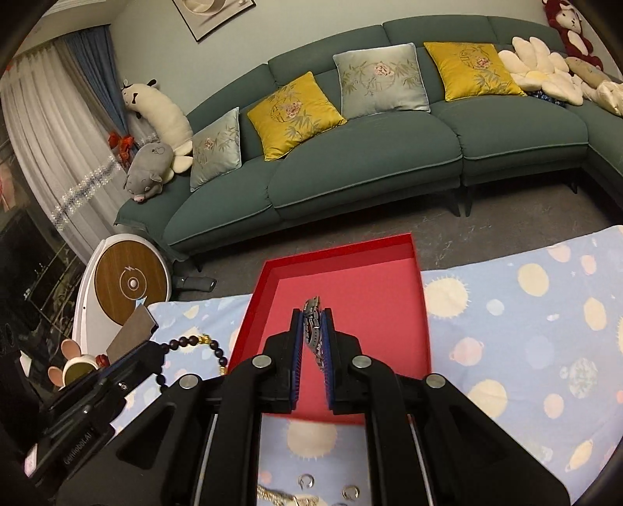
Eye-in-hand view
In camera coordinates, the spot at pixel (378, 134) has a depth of 77.4 centimeters.
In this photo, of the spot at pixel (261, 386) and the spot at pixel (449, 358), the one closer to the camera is the spot at pixel (261, 386).
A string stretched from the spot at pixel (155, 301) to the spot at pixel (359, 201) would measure 112.2 centimeters.
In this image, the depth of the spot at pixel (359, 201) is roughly 81.9 centimeters.
